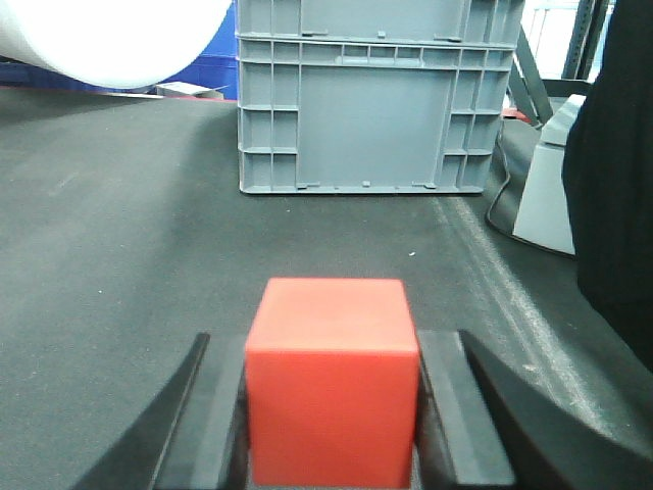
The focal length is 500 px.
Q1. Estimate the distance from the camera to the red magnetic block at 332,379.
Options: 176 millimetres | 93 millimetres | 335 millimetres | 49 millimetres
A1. 93 millimetres

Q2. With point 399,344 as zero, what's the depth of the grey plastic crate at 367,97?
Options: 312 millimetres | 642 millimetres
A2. 642 millimetres

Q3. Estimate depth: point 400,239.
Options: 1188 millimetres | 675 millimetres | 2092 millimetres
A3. 675 millimetres

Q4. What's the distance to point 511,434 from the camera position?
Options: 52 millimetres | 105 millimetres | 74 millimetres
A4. 74 millimetres

